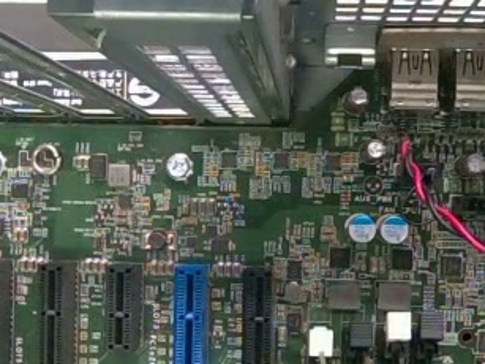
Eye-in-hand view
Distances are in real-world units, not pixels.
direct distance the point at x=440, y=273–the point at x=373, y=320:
1 inch
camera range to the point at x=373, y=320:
7 inches
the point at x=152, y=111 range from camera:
7 inches
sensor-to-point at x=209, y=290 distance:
7 inches
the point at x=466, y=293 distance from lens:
7 inches
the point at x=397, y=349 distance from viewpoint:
7 inches
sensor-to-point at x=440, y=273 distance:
7 inches
